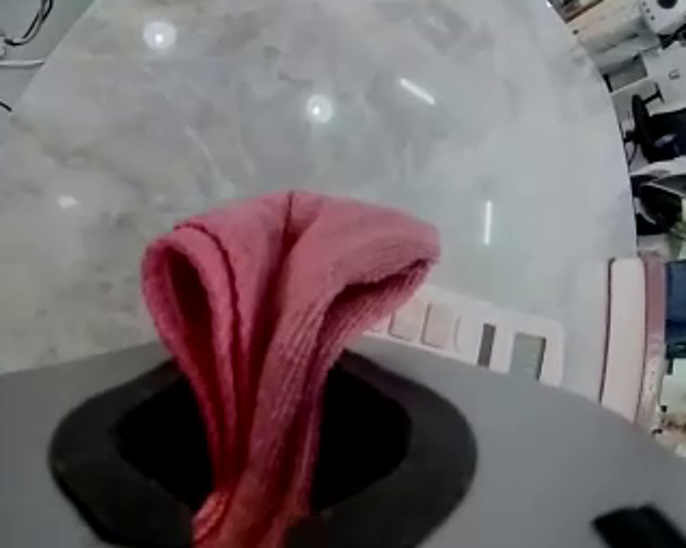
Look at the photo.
Input: Roughly how far is the spot at <33, 357> from the calculator at <490, 337> in the actual scene? Use a full sentence.
Output: The distance of the spot at <33, 357> from the calculator at <490, 337> is about 19.5 cm.
Input: How far apart, point to point, are the spot at <121, 270> and the spot at <486, 264>? Use a full sentence.
Output: The direct distance between the spot at <121, 270> and the spot at <486, 264> works out to 20.2 cm.
Input: The spot at <91, 447> is how far from the camera? Use a full sentence.
Output: The distance between the lens and the spot at <91, 447> is 4.9 cm.
